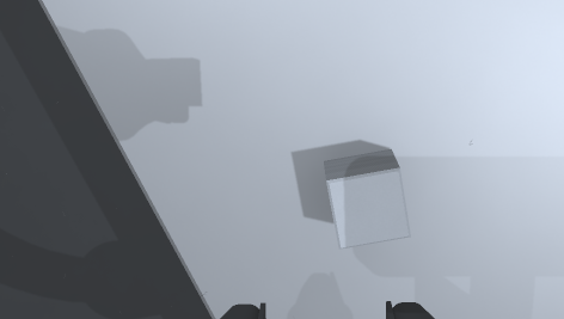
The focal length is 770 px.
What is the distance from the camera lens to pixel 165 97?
0.986ft

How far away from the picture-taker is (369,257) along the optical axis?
318 millimetres

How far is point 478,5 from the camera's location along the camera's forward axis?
0.948 ft

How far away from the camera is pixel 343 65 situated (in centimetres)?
29.6
